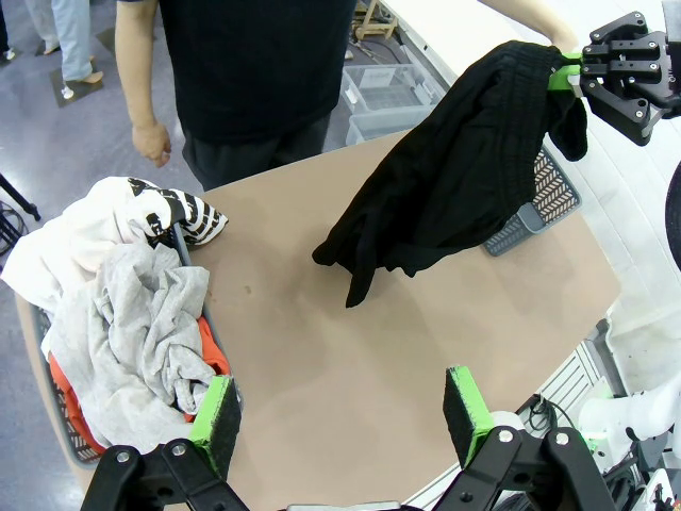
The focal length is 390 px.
- i need the depth for the bottoms at (447,203)
- 13.1 inches
- Judging from the image, how far is the bottoms at (447,203) from the surface at (654,256)?
- 72.4 inches
- Which is closer to where the photo was taken from, the surface at (615,295) or the surface at (327,462)?
- the surface at (327,462)
- Find the distance between the surface at (325,316) and the camera.
- 23.2 inches
